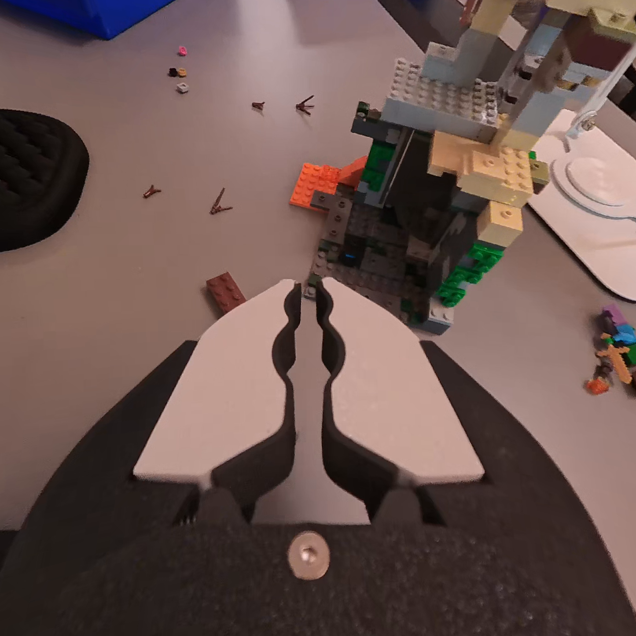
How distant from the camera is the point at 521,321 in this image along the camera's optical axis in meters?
0.259

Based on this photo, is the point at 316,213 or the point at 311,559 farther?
the point at 316,213

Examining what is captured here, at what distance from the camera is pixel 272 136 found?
31.4 cm

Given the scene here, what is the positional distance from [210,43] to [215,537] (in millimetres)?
471

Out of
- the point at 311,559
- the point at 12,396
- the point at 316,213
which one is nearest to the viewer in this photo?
the point at 311,559

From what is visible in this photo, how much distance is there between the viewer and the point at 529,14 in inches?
93.12

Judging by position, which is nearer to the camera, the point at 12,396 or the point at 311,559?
the point at 311,559

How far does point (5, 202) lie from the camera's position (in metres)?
0.217

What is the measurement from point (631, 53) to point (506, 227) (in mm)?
283

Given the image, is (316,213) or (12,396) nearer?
(12,396)

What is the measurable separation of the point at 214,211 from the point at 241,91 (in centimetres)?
16.3

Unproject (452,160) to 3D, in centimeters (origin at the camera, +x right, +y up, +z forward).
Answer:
(7.3, 8.7, 19.3)

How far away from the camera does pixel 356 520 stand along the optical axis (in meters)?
0.184

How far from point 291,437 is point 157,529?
2.8 centimetres

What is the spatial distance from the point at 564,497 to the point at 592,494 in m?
0.196

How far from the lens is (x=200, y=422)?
2.88 inches

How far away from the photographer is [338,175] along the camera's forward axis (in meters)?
0.293

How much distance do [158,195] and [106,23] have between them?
22.5cm

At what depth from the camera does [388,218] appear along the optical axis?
0.912 feet

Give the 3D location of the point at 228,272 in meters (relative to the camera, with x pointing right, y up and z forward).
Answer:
(-0.059, 0.031, 0.229)

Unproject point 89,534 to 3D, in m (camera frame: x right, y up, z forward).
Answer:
(-0.036, -0.034, 0.056)

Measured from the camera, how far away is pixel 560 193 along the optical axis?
0.327 meters

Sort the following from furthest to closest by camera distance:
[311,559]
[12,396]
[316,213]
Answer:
[316,213] → [12,396] → [311,559]
